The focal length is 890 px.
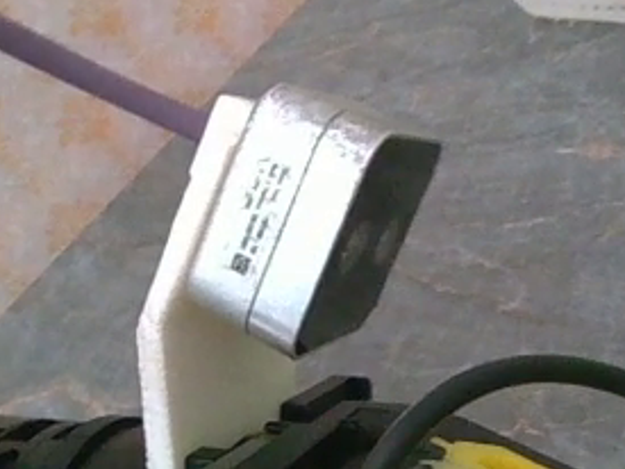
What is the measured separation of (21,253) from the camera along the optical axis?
773 millimetres

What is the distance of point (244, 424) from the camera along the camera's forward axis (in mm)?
173

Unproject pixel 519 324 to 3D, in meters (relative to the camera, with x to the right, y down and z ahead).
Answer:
(0.096, 0.042, 0.410)

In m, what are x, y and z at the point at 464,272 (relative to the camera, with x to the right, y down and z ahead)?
(0.078, 0.019, 0.452)

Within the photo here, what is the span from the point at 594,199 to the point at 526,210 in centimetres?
3.7

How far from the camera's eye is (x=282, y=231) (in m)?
0.14

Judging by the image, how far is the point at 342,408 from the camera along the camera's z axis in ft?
0.61

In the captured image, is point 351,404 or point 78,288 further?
point 78,288

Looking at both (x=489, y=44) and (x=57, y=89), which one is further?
(x=57, y=89)

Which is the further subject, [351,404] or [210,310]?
[351,404]

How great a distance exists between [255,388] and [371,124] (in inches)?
2.38

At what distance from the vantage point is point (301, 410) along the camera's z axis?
7.38 inches

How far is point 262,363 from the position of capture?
175mm

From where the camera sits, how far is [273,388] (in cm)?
17.8

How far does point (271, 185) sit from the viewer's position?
0.14 metres

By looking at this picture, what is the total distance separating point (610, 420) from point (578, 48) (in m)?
0.26

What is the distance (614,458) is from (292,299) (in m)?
0.24

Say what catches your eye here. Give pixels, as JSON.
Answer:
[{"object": "black strand", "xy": [578, 369]}]
